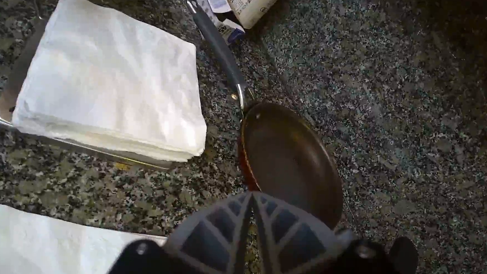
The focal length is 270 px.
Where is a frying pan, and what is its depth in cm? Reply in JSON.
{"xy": [285, 160], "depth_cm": 42.4}
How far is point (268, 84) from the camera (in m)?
0.55
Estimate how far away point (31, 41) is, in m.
0.25
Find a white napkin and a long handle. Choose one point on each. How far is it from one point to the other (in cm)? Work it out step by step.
White napkin: at (111, 82), depth ≈ 25.0 cm
Long handle: at (224, 55), depth ≈ 38.5 cm
Difference across the image ≈ 11.2 cm
Depth difference = 38.5 - 25.0 = 13.5 cm
Total distance = √(difference across the image² + depth difference²) = √(11.2² + 13.5²) = 17.5 cm
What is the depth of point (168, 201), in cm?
27.4
